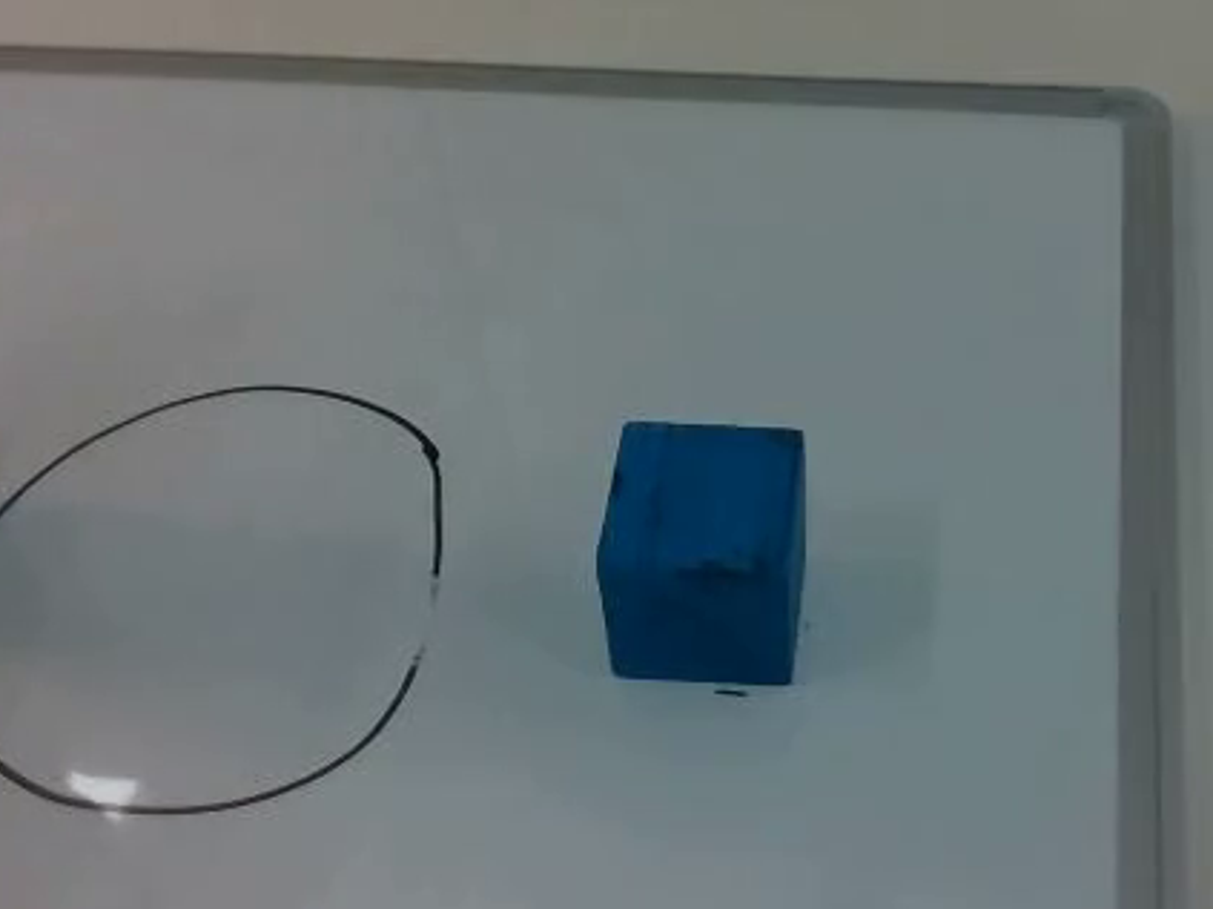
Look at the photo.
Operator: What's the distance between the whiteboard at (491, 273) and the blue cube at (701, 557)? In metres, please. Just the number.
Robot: 0.200
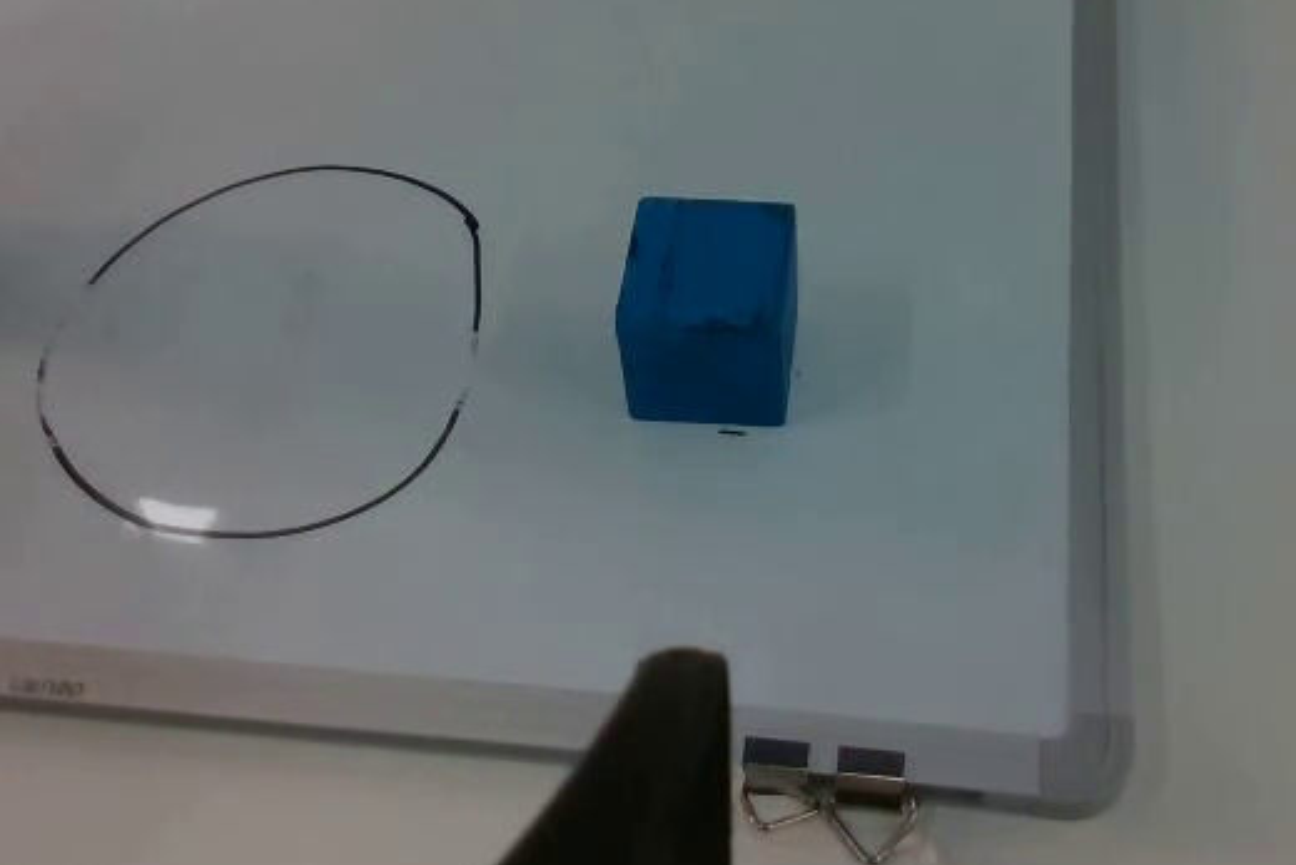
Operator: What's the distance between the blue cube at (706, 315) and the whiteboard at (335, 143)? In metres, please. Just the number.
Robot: 0.207
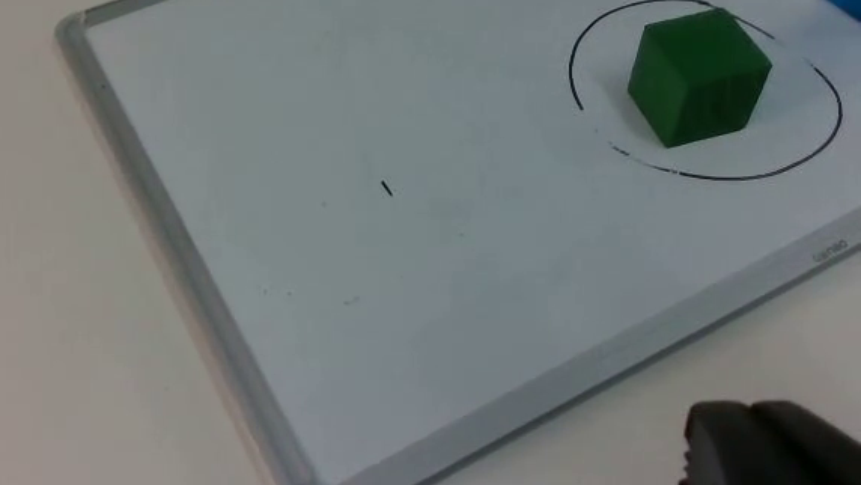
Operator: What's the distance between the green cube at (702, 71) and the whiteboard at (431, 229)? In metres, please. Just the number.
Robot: 0.163
